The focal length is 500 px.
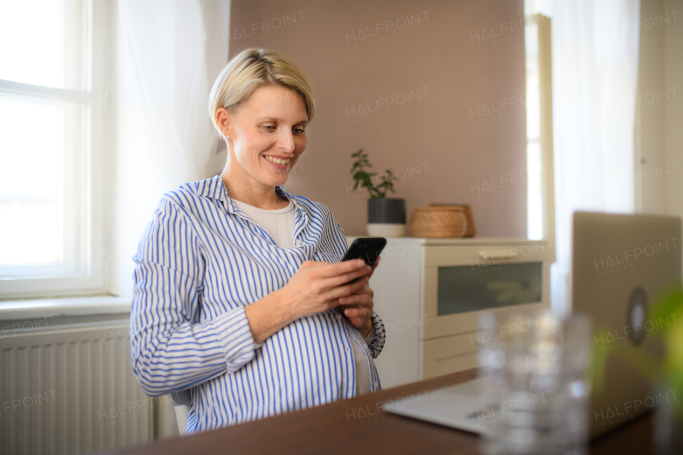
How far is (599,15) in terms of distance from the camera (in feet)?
12.6

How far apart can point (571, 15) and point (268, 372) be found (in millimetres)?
3624

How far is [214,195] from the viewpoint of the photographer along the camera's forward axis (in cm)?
121

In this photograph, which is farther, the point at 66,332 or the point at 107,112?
the point at 107,112

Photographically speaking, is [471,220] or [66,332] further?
[471,220]

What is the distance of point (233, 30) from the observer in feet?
6.93

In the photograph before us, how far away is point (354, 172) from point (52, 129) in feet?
4.46

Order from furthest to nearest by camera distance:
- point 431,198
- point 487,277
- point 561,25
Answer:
point 561,25
point 431,198
point 487,277

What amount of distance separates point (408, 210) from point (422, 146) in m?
0.41

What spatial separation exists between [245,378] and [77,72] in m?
1.53

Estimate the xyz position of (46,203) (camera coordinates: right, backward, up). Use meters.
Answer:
(-1.11, -1.88, 0.09)

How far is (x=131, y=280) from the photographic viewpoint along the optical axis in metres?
1.89

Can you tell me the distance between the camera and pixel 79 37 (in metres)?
1.93

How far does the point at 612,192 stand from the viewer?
383 cm

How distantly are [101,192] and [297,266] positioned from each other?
3.75ft

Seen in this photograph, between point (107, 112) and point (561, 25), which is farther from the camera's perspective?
point (561, 25)

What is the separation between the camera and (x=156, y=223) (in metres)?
1.08

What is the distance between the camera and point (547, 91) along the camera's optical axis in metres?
3.65

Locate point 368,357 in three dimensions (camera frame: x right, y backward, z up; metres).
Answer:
(0.06, -1.15, -0.30)

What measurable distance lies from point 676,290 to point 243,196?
1.08 meters

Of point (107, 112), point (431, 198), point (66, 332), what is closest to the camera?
point (66, 332)

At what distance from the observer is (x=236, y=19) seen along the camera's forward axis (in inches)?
83.5

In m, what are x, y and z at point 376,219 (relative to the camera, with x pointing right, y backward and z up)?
(0.16, -2.34, 0.04)
